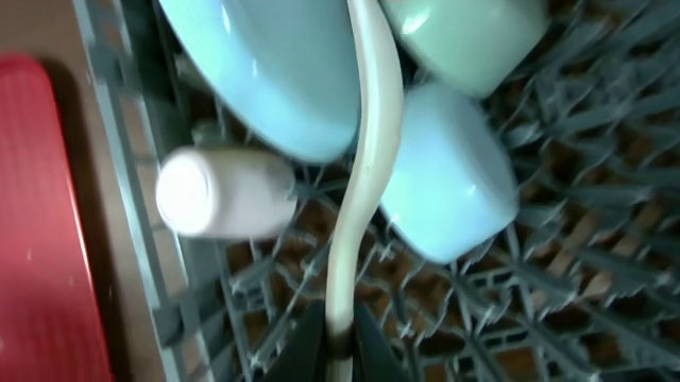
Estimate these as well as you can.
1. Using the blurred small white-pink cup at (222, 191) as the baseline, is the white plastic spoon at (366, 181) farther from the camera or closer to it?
Closer.
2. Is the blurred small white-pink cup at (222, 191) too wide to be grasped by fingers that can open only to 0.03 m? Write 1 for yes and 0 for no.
1
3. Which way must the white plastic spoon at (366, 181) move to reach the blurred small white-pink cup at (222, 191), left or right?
Left.
